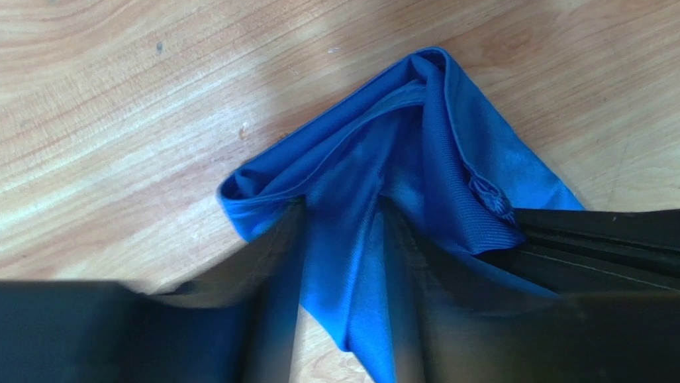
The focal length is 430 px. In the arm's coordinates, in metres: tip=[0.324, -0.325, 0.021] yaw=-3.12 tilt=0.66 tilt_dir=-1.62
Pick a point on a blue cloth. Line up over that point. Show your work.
Blue cloth: at (445, 157)
Going straight down, the gripper lands at: (344, 208)
Error right in the image ≈ 0.026 m
Error up in the image ≈ 0.024 m
Image right, in the arm's axes = (cos(yaw), sin(yaw)) = (cos(-3.12), sin(-3.12)) = (-1.000, -0.022)
Image up, in the arm's axes = (-sin(yaw), cos(yaw)) = (0.022, -1.000)
Move = error right · image right + error up · image up = 0.026 · (-1.000, -0.022) + 0.024 · (0.022, -1.000) = (-0.025, -0.025) m
Goal = tip + move = (0.324, -0.325) + (-0.025, -0.025) = (0.299, -0.350) m
Distance to move = √((-0.025)² + (-0.025)²) = 0.035 m
Already lined up (within 0.02 m)? 0.035 ≥ 0.02, so no
